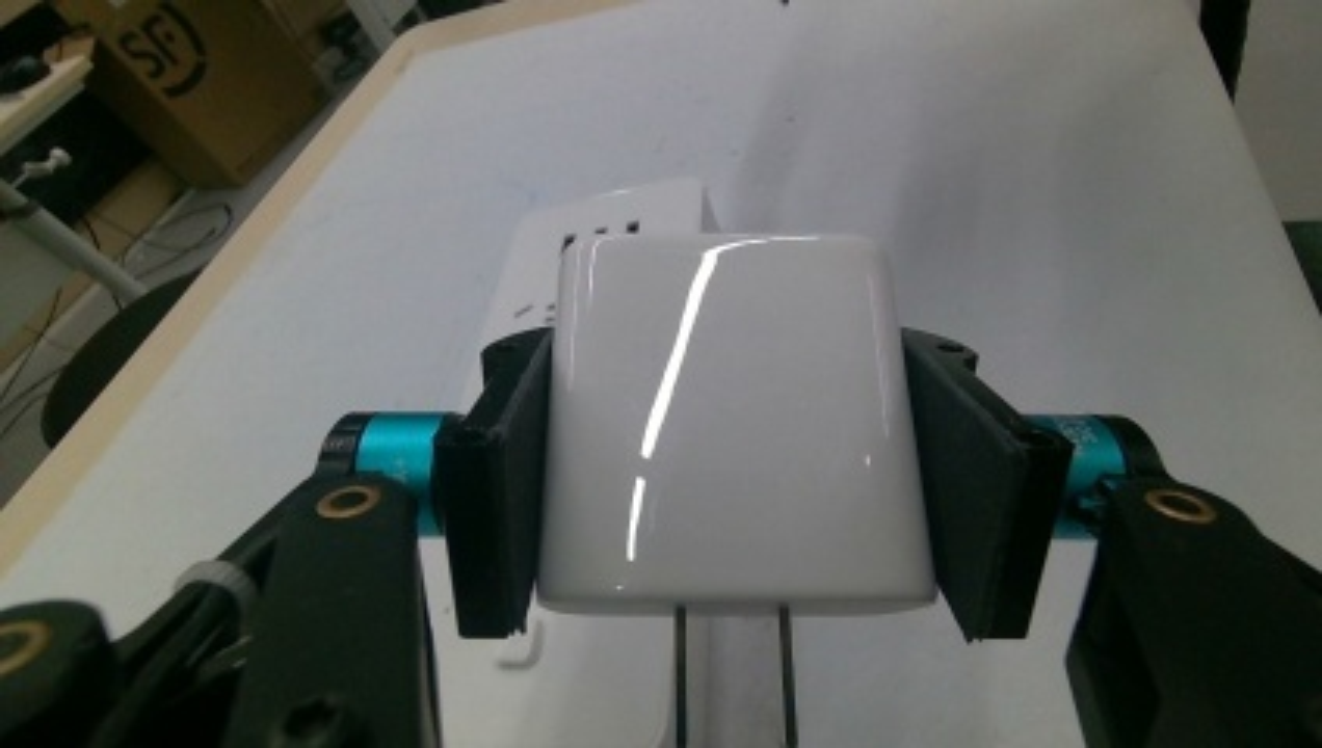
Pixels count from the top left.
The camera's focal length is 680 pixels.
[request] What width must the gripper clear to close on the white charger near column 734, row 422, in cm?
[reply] 4.6cm
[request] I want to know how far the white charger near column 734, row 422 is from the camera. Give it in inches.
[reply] 3.4in
